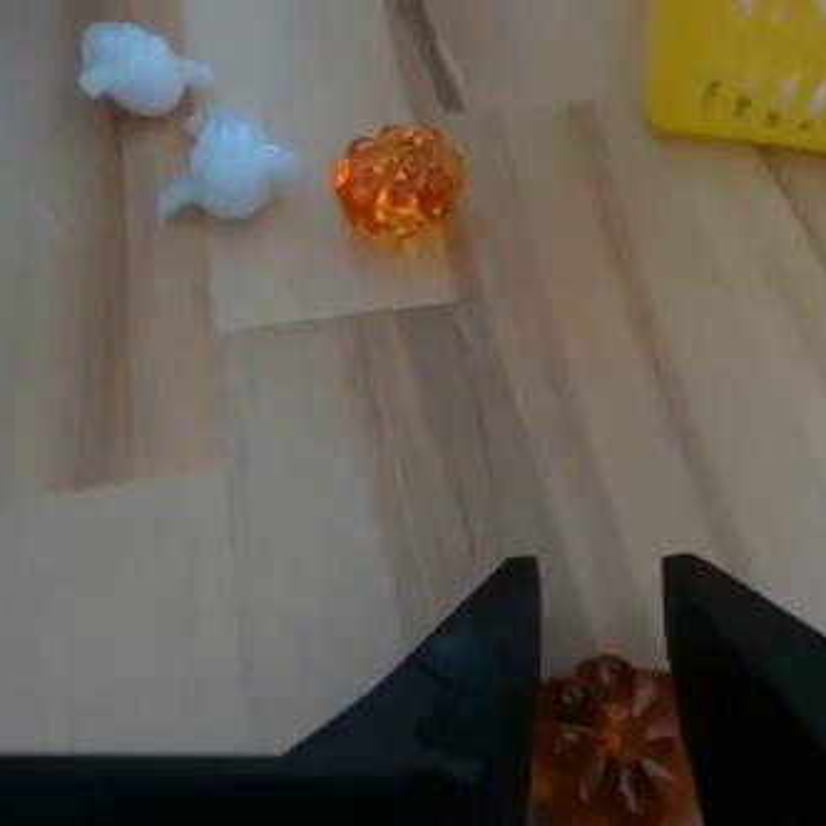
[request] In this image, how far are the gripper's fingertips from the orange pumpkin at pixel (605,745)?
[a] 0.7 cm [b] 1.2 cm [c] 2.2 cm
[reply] c
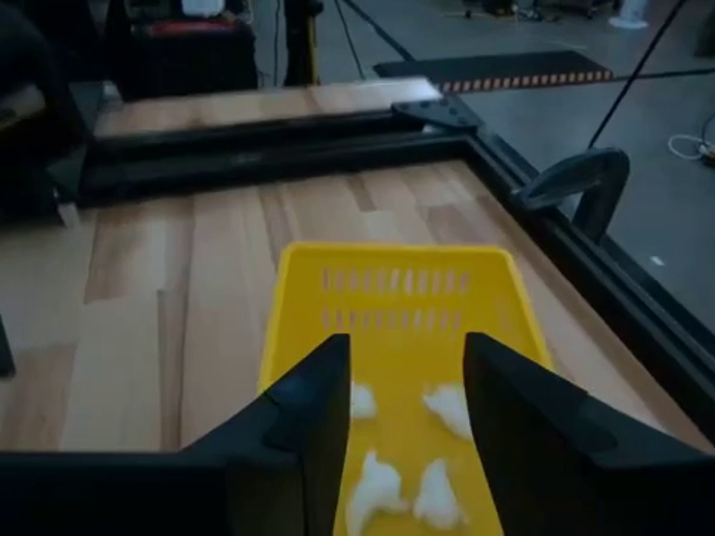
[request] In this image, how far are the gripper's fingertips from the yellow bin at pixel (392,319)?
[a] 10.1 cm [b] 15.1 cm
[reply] b
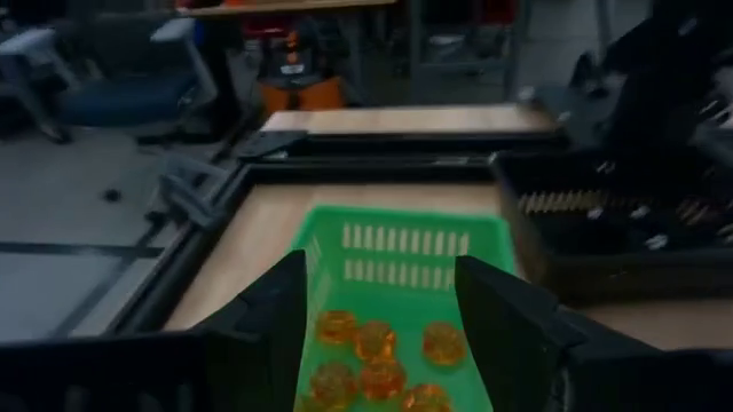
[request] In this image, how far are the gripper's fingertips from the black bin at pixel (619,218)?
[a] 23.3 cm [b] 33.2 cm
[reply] a
